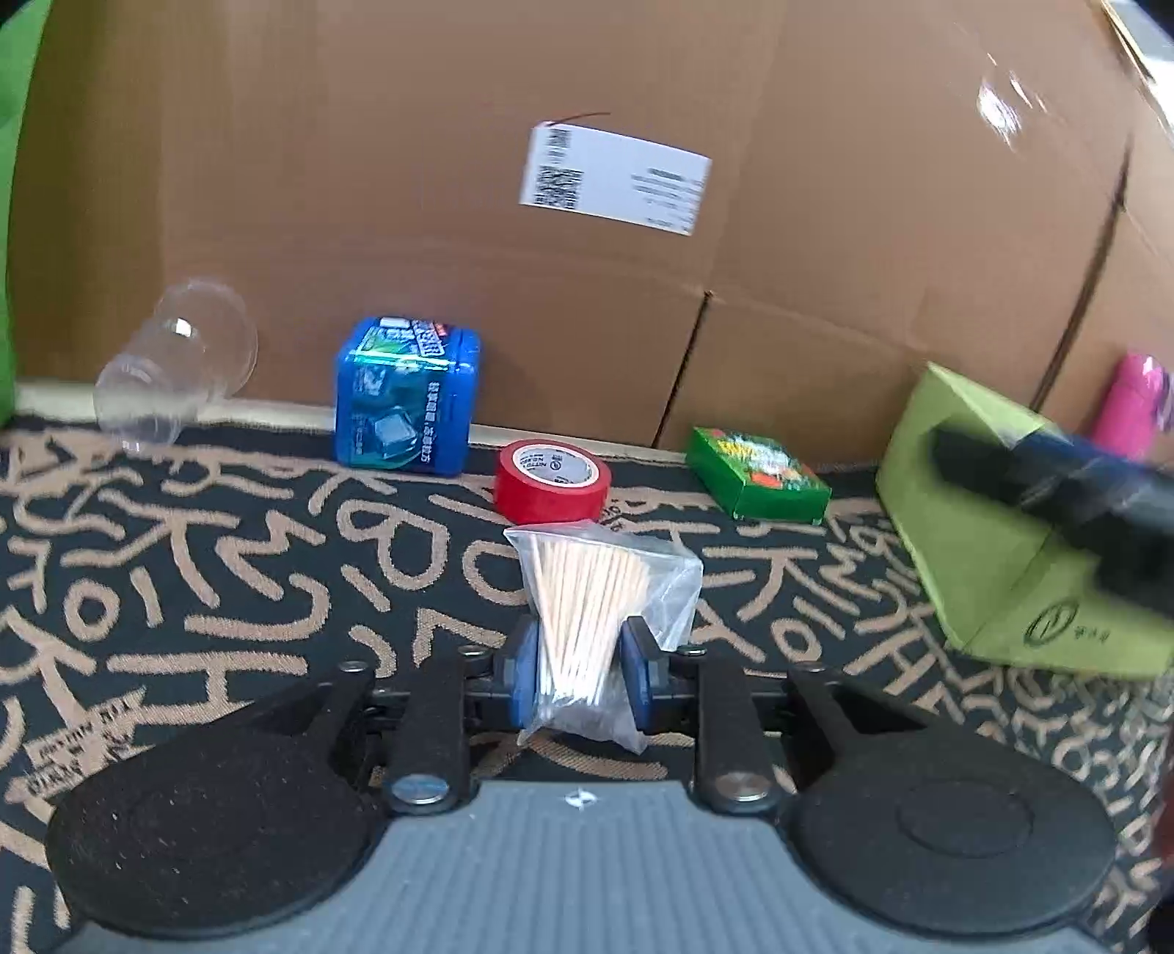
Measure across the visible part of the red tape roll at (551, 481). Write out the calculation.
Real size ≈ 4.9 cm
Edge pixels: (494, 483), (611, 478)
Size in pixels = √((611 − 494)² + (483 − 478)²) = 117 px
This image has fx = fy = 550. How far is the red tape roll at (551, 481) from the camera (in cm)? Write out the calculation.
Distance from the camera = focal length × real size / size in pixels = 550 × 4.9 / 117 = 23.0 cm
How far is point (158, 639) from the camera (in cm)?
12.7
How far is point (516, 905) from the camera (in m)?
0.042
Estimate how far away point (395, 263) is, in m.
0.226
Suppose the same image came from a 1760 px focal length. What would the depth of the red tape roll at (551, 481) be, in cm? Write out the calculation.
Distance from the camera = focal length × real size / size in pixels = 1760 × 4.9 / 117 = 73.7 cm
